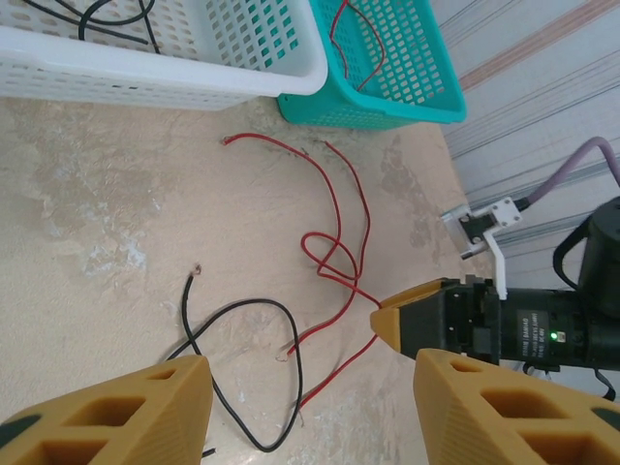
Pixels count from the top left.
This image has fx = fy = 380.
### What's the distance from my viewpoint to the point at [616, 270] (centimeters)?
22.6 cm

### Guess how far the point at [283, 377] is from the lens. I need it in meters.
0.318 m

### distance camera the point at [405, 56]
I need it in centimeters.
51.4 cm

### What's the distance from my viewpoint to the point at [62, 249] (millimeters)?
237 mm

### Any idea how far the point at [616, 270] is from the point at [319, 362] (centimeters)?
23.5 cm

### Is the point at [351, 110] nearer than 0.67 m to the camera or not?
yep

